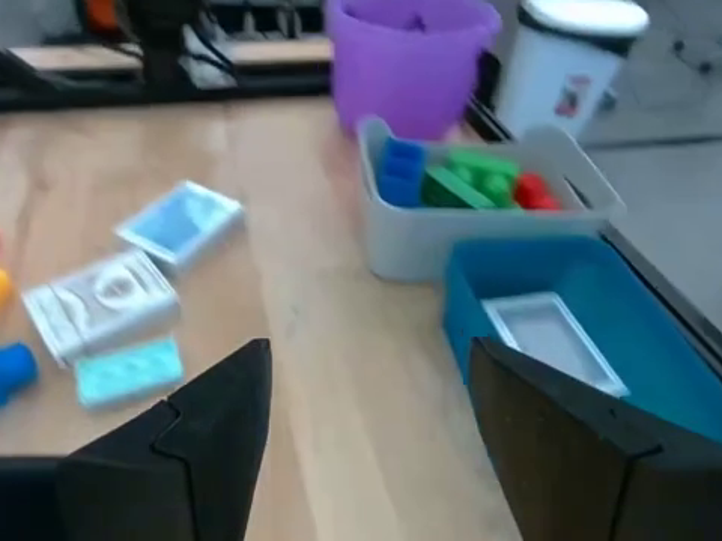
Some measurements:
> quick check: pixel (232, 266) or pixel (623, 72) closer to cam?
pixel (232, 266)
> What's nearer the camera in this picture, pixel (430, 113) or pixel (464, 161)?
pixel (464, 161)
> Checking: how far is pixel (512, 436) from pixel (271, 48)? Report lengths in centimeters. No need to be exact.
72
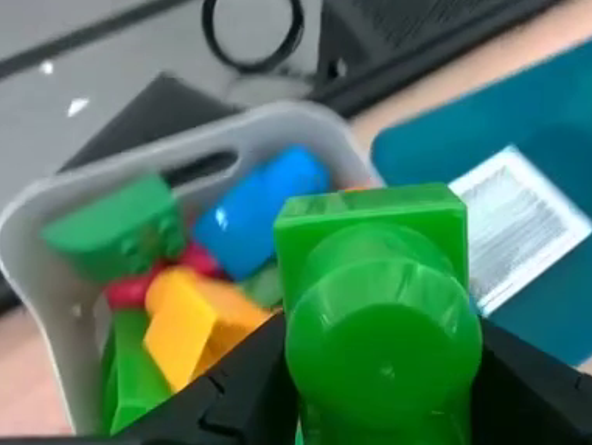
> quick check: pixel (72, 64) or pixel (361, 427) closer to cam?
pixel (361, 427)
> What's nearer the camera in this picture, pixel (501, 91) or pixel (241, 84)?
pixel (501, 91)
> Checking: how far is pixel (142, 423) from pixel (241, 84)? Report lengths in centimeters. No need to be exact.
150
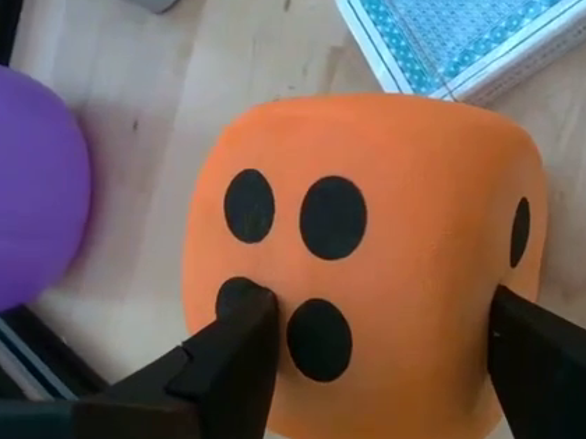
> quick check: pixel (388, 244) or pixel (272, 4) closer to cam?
pixel (388, 244)
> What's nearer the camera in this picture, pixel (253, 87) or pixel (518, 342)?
pixel (518, 342)
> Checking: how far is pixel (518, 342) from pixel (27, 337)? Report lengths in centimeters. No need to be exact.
29
